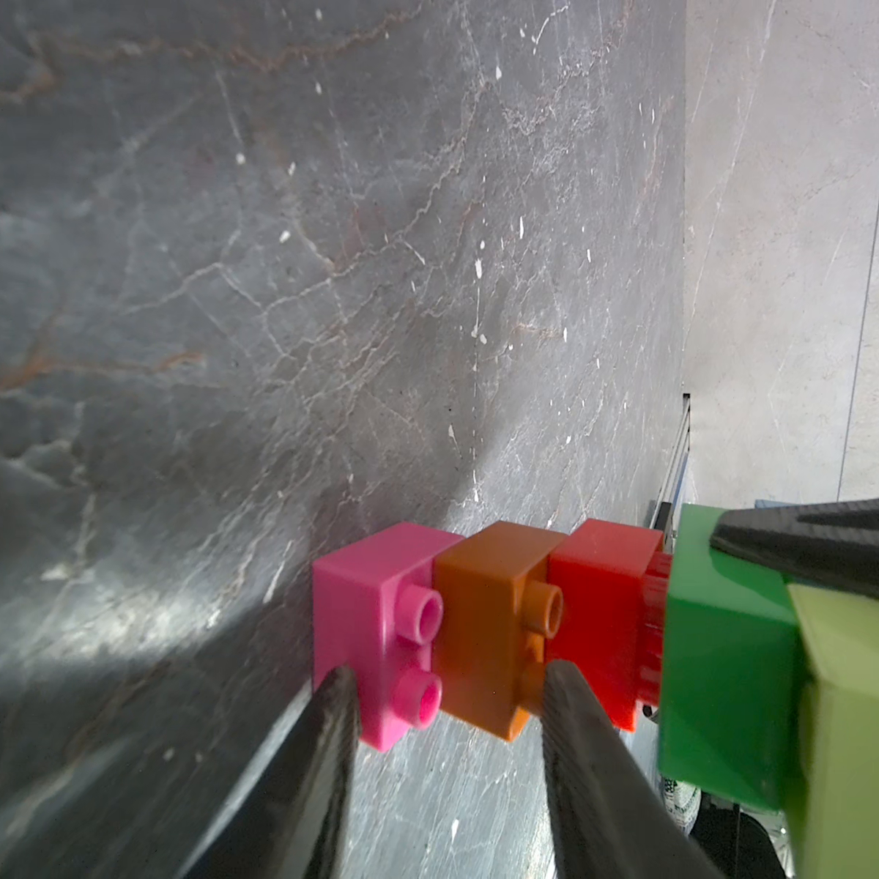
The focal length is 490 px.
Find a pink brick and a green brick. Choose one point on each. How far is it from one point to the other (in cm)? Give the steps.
Pink brick: pixel (377, 606), depth ≈ 9.1 cm
Green brick: pixel (734, 654), depth ≈ 8.1 cm
Difference across the image ≈ 6.0 cm
Depth difference = 9.1 - 8.1 = 1.0 cm
Distance = √(difference across the image² + depth difference²) = √(6.0² + 1.0²) = 6.1 cm
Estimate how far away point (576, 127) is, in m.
0.22
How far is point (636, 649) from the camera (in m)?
0.10
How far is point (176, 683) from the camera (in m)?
0.08
